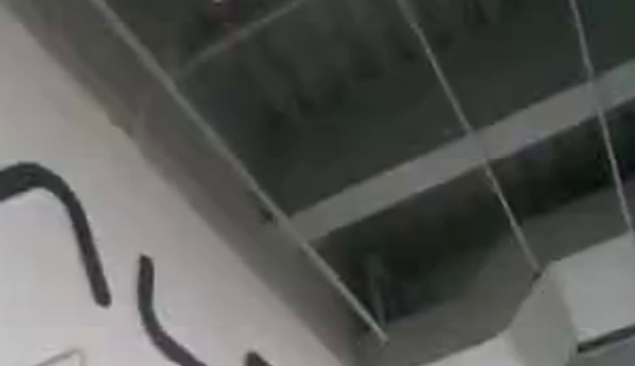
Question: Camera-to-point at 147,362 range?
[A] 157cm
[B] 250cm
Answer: [A]

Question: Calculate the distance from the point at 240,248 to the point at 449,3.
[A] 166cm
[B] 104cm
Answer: [B]

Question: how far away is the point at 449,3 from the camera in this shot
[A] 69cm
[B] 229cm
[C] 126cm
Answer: [B]

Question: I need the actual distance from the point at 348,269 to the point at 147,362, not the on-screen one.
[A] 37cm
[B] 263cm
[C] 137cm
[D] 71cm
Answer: [C]

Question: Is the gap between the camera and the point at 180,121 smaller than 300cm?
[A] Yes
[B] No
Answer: [A]

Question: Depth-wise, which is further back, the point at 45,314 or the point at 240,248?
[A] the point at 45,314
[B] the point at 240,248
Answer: [B]

